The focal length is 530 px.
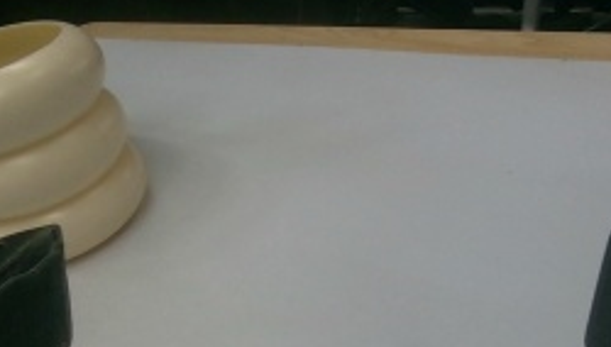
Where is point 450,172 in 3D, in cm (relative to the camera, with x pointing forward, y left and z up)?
(28.0, -7.4, 0.0)

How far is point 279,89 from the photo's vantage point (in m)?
0.40

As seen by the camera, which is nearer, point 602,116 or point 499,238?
point 499,238

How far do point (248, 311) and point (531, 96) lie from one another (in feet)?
0.73

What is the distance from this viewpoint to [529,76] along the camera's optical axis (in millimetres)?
353

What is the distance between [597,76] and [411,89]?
0.11 metres

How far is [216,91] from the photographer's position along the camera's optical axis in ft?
1.35

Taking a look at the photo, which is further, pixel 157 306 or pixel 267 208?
pixel 267 208

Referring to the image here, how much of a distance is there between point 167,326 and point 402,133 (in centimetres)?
17.7

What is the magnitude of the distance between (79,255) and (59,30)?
4.39 inches

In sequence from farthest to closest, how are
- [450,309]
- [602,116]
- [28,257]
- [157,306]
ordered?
[602,116]
[157,306]
[450,309]
[28,257]

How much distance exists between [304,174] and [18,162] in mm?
144

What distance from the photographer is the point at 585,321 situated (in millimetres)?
191

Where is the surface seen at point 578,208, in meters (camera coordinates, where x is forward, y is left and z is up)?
(0.243, -0.121, -0.016)

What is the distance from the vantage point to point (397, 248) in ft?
0.78

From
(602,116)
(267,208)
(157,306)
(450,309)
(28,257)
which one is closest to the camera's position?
(28,257)

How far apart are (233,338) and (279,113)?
0.623ft

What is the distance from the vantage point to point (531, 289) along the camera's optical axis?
20.7 cm

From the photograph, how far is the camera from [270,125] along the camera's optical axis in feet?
1.15

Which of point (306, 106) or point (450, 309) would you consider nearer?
point (450, 309)

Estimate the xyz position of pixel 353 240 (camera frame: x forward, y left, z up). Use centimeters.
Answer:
(24.6, -2.2, -3.1)

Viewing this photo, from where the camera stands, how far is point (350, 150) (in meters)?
0.31

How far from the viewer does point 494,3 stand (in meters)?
1.84
